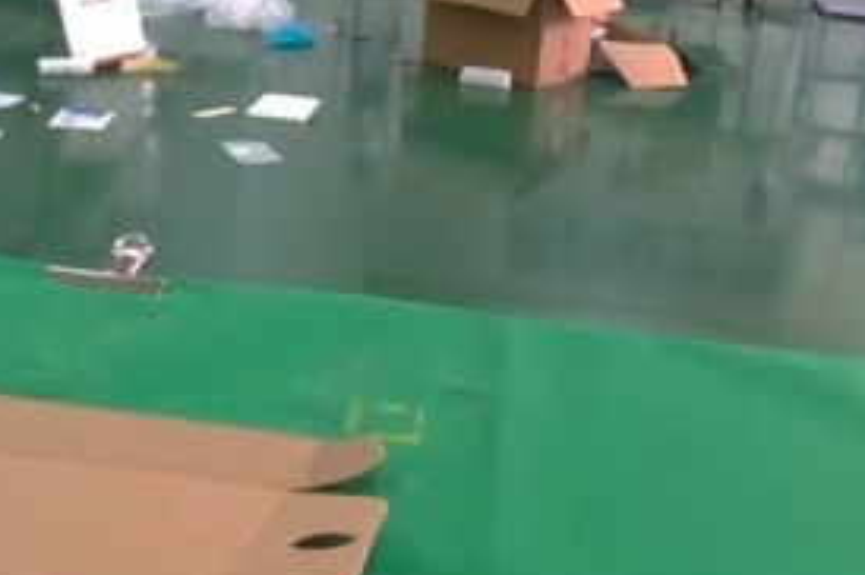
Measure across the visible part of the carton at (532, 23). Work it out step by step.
Actual span ~ 57.4 cm
Edges: (428, 11), (591, 31)
Span in pixels = sqrt((591 - 428)**2 + (31 - 11)**2) = 164 px
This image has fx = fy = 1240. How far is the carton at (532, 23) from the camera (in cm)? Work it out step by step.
Depth = focal length * actual span / span in pixels = 1240 * 57.4 / 164 = 434.0 cm
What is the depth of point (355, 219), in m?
3.187
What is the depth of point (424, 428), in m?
0.625
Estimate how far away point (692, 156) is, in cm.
391.5
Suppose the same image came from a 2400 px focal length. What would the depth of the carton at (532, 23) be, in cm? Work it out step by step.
Depth = focal length * actual span / span in pixels = 2400 * 57.4 / 164 = 840.0 cm
